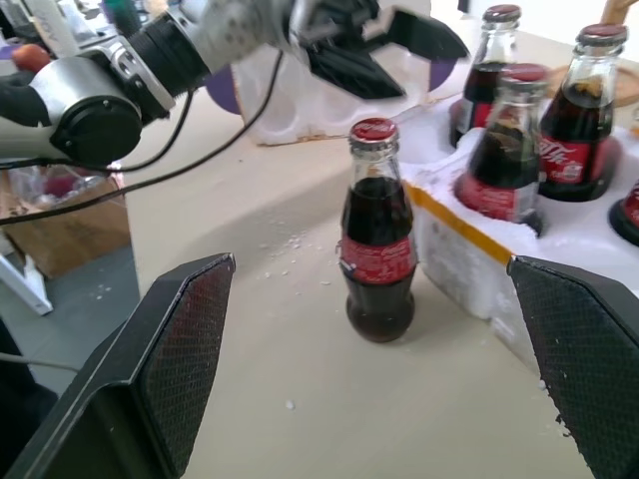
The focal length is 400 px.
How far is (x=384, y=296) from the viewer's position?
0.920 ft

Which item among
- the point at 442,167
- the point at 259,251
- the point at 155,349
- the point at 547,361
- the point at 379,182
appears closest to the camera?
the point at 155,349

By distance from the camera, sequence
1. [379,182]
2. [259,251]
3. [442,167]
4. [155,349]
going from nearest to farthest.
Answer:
[155,349] < [379,182] < [442,167] < [259,251]

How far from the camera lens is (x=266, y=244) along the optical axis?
42.5 cm

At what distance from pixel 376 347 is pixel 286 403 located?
8.4 centimetres

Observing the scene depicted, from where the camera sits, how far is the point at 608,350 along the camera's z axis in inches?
2.62

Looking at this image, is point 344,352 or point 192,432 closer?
point 192,432

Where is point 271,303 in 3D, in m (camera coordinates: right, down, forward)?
(-0.040, 0.060, 0.364)

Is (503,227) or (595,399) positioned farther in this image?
(503,227)

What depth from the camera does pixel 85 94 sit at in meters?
0.271

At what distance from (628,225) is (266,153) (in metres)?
0.431

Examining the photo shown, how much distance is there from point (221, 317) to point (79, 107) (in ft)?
0.823

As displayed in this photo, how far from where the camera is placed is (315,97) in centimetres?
51.7

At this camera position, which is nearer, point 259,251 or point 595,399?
point 595,399

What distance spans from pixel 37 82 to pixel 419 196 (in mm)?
288

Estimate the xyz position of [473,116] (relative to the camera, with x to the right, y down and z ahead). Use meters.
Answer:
(0.147, -0.113, 0.360)

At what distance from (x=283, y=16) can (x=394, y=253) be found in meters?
0.192

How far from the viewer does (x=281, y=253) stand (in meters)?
0.411

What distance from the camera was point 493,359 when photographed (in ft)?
0.973

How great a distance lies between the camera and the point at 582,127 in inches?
11.09

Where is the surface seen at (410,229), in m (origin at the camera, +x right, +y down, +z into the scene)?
(0.064, -0.007, 0.260)

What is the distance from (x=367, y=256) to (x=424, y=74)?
1.305 feet

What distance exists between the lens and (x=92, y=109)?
0.894 feet
